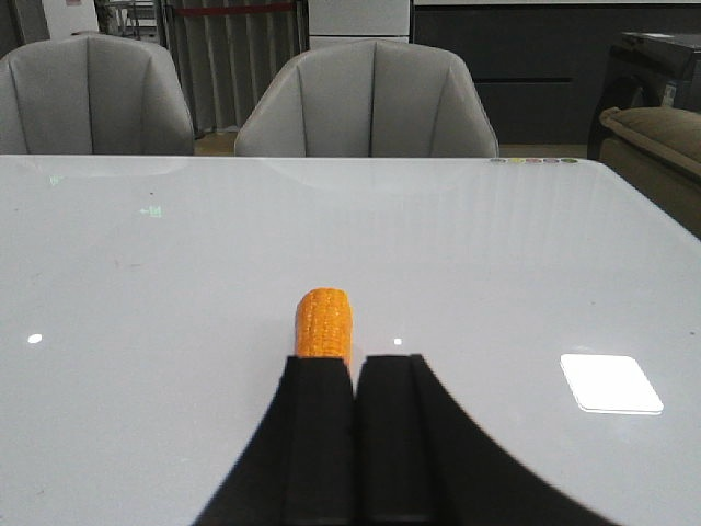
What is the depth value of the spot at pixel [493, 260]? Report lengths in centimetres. 56.1 cm.
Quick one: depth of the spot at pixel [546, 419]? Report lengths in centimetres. 35.8 cm.
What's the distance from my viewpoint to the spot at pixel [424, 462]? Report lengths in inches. 3.5 in.
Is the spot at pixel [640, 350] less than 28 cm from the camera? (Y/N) N.
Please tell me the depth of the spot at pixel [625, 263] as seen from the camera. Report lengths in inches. 21.7 in.
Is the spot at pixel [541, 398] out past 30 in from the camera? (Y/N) N.
